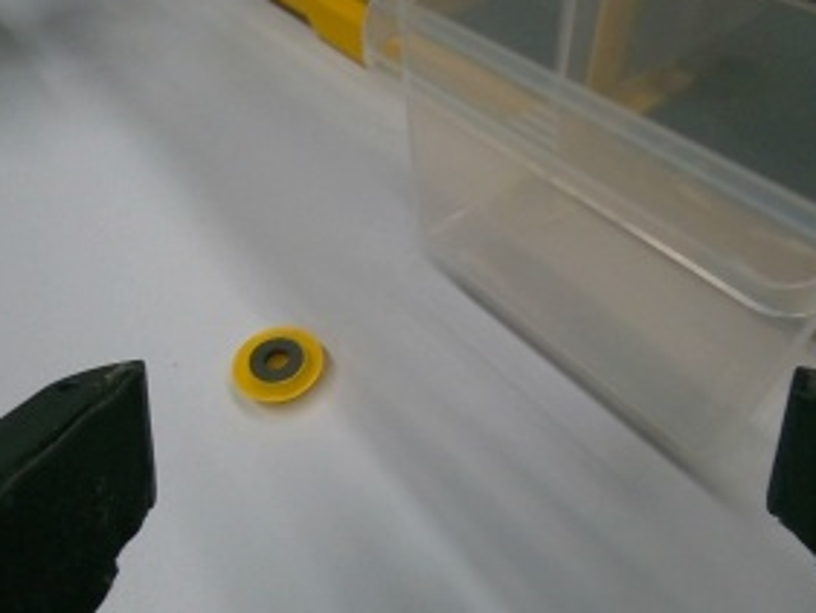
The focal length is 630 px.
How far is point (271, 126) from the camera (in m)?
0.295
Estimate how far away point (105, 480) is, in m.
0.076
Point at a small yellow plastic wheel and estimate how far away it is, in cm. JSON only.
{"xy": [280, 355], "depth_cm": 20.6}
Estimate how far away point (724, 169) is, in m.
0.102
